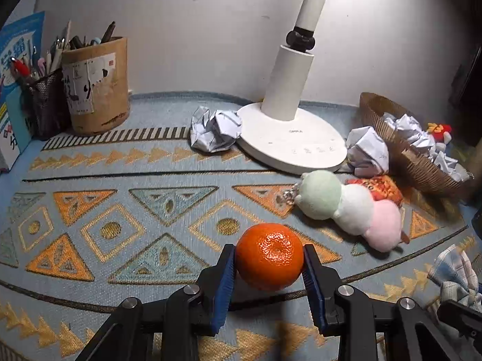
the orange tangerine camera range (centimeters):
10.0
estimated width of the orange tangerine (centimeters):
3.6
